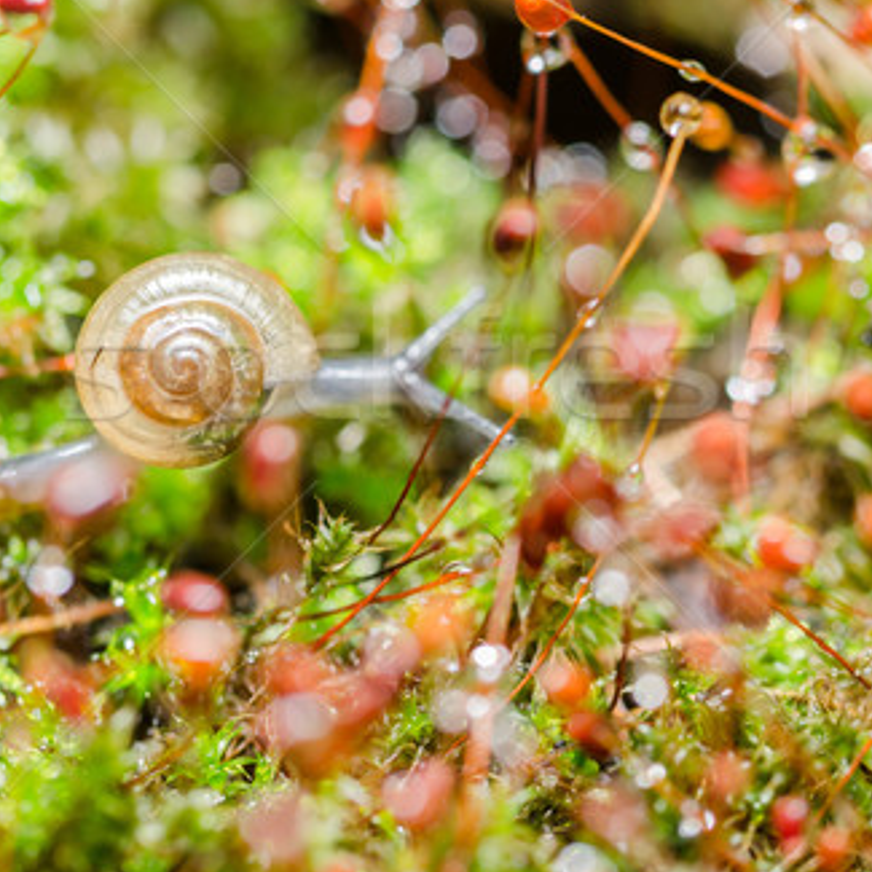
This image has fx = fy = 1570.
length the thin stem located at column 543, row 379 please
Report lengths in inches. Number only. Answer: 0.6
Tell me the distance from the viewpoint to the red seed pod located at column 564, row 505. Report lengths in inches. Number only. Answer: 1.5
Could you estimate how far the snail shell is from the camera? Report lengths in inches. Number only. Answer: 1.5
